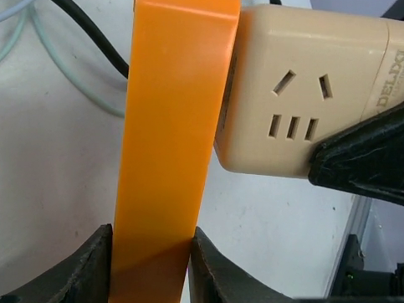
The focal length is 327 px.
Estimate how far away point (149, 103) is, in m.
0.099
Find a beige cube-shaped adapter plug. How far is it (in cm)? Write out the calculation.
Pixel: (307, 91)
Endpoints: (314, 148), (330, 12)
Span in pixels = √((330 - 314)² + (148 - 12)²) = 137 px
True span ≈ 4.3 cm
Depth = focal length · true span / span in pixels = 327 · 4.3 / 137 = 10.3 cm
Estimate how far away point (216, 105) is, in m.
0.102
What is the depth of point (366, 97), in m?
0.105
